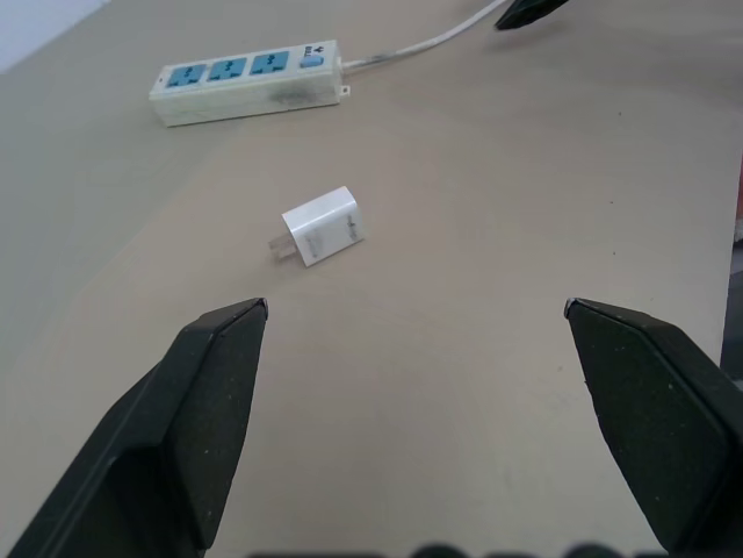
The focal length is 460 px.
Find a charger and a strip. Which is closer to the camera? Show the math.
Charger: pixel (323, 227), depth ≈ 27.6 cm
Strip: pixel (245, 81), depth ≈ 38.2 cm
Compare the depths: 27.6 < 38.2
Answer: charger
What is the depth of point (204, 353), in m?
0.070
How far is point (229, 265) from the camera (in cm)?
30.3
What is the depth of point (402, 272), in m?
0.278
